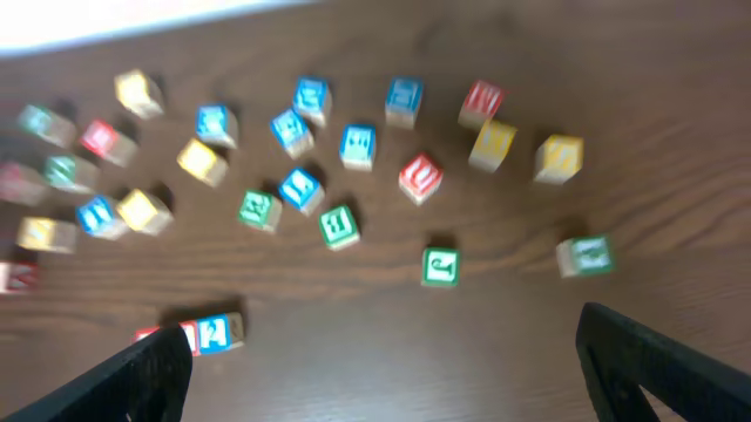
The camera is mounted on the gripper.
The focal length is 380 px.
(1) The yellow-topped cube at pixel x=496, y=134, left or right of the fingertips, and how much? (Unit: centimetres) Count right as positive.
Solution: 11.7
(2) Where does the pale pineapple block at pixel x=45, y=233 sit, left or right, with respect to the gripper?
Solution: left
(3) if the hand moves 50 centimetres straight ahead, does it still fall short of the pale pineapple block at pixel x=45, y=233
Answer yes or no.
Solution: no
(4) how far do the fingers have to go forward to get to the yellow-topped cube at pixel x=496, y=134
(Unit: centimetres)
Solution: 28.7
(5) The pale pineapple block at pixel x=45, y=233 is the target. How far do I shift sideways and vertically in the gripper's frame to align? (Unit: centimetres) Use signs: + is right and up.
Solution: (-33.4, -11.1)
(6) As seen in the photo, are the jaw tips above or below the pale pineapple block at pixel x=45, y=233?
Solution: below
